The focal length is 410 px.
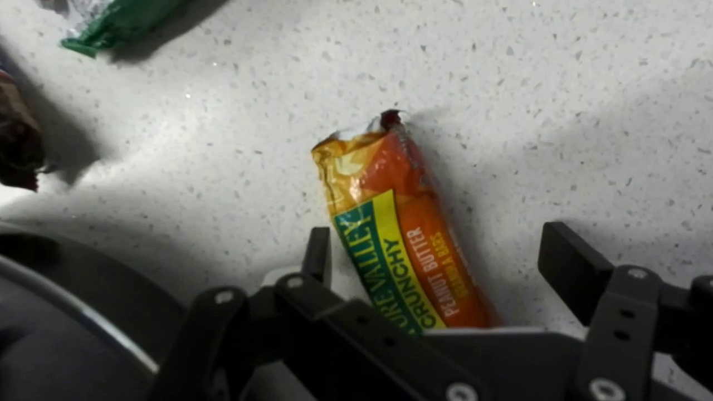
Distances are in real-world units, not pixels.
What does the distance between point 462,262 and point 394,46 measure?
0.087 metres

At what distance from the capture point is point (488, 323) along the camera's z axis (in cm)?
14.8

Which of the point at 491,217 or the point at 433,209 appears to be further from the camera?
the point at 491,217

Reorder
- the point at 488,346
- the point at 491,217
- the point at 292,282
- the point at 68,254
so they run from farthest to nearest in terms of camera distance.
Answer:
the point at 491,217
the point at 68,254
the point at 292,282
the point at 488,346

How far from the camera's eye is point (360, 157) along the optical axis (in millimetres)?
143

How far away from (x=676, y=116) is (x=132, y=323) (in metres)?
0.205

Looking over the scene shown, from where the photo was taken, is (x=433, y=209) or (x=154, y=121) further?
(x=154, y=121)

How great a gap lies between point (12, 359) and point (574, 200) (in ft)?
0.845

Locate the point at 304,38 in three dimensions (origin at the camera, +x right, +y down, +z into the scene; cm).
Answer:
(-2.2, -6.3, 16.3)

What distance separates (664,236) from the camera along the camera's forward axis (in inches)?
6.32

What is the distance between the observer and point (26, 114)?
0.528ft

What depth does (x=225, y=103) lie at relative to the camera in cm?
16.9

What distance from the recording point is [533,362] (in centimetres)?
8.4

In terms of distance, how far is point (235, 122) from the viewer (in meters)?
0.169

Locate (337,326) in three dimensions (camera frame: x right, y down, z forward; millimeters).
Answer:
(-5, 28, 89)

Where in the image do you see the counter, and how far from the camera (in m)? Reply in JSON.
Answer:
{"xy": [250, 83], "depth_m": 0.167}

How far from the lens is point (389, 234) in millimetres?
143

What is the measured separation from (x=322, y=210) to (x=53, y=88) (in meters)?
0.126
